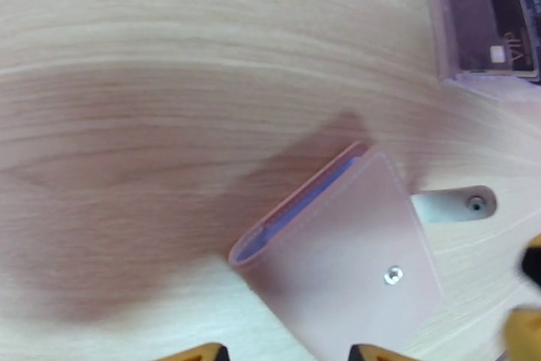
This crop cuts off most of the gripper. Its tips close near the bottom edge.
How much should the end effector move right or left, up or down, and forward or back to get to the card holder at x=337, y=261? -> 0.018 m to the right; 0.011 m up; 0.036 m forward
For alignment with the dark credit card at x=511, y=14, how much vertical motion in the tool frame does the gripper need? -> 0.129 m up
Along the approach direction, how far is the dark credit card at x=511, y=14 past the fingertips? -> approximately 0.106 m
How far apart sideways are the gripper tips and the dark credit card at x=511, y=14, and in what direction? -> 0.139 m to the right
